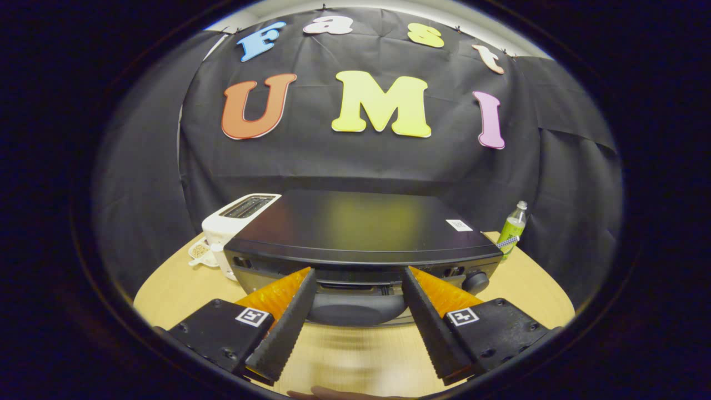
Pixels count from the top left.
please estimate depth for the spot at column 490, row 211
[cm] Depth: 69.0cm.
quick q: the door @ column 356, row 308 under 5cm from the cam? No.
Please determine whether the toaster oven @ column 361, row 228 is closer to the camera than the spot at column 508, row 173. Yes.
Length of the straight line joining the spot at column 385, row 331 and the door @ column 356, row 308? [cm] I get 19.2cm.
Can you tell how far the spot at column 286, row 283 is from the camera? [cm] 11.4cm from the camera.
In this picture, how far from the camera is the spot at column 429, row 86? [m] I'd estimate 0.526m.
